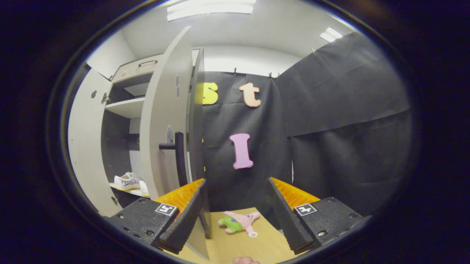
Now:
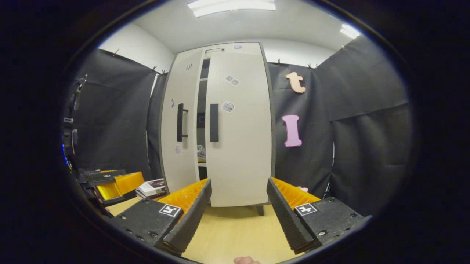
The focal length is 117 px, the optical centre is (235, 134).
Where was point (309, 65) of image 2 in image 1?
[270, 74]
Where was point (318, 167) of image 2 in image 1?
hidden
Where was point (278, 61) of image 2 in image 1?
[234, 70]
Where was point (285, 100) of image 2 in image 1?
[236, 116]
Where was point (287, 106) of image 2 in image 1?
[237, 123]
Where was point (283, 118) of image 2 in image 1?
[231, 137]
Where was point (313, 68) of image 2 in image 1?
[274, 77]
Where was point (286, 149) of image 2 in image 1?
[234, 172]
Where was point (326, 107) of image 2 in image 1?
[285, 122]
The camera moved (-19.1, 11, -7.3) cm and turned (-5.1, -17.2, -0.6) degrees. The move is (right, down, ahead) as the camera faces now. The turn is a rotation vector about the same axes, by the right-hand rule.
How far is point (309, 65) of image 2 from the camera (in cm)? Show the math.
Same point in image 1: (270, 74)
Lens distortion: too large to triangulate
Depth: about 99.8 cm
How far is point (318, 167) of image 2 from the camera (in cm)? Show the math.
Same point in image 1: hidden, so can't triangulate
Depth: about 90.8 cm
